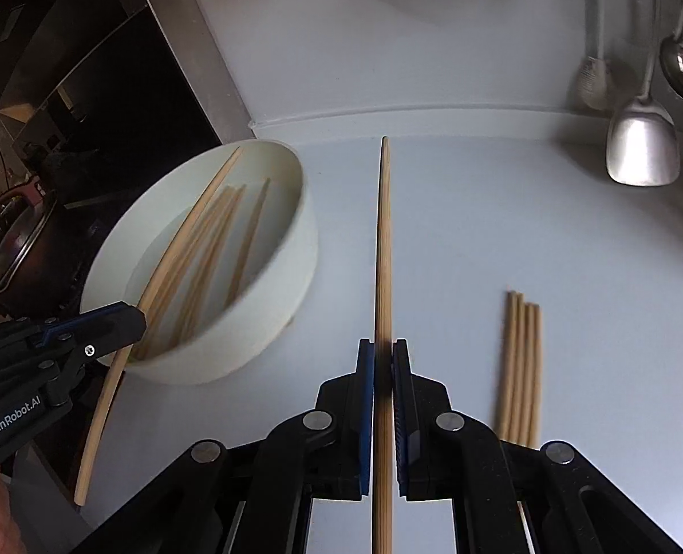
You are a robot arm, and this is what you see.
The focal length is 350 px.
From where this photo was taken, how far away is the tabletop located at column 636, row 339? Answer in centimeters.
19.9 centimetres
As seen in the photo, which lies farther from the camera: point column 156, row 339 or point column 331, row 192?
Point column 331, row 192
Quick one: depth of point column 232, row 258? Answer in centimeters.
34.9 centimetres
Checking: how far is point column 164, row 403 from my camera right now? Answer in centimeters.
29.9 centimetres
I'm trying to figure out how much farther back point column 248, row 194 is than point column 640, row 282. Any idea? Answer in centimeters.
18.8 centimetres
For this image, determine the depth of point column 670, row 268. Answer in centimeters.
21.4 centimetres
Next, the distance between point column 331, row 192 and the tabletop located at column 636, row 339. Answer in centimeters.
34.7 centimetres
